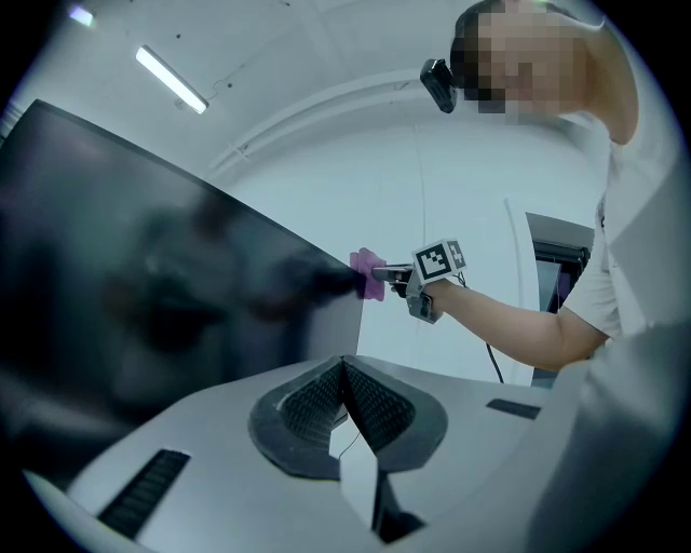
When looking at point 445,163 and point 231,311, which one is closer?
point 231,311

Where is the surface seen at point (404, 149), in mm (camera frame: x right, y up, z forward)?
(475, 987, 1044)

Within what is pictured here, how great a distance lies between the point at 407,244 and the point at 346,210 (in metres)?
0.505

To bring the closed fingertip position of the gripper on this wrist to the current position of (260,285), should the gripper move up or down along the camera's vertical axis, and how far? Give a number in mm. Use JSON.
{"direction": "up", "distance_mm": 42}

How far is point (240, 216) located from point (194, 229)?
49mm

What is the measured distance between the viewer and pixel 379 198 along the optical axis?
100.7cm

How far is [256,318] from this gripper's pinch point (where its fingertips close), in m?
0.123

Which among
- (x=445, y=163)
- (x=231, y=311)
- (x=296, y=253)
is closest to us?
(x=231, y=311)

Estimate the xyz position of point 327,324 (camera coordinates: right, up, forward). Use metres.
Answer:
(-0.027, -0.085, 0.277)

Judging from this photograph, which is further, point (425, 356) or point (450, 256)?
point (425, 356)

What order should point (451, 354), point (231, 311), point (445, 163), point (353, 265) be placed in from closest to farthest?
point (231, 311)
point (353, 265)
point (451, 354)
point (445, 163)

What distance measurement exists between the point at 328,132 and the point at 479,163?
1624mm

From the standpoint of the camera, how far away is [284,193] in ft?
4.865

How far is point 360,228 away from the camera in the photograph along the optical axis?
1.006m

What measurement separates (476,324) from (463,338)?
523 mm

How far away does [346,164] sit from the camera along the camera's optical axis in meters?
1.243

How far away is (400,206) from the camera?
0.926m

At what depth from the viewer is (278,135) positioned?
1.425 m

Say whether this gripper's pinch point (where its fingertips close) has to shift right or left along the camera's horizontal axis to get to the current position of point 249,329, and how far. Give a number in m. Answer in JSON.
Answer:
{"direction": "left", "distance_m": 0.112}

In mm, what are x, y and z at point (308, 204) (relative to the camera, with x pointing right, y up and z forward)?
(-291, 595, 1282)

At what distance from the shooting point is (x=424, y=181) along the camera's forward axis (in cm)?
90.1

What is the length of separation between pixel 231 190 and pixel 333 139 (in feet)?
6.235

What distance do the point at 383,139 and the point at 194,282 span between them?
166.1cm

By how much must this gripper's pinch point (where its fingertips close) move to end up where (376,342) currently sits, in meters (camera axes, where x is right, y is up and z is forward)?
(0.158, -0.284, 0.672)

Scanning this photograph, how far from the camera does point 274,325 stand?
190 mm

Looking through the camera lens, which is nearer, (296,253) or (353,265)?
(296,253)

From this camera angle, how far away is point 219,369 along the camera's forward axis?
0.130m
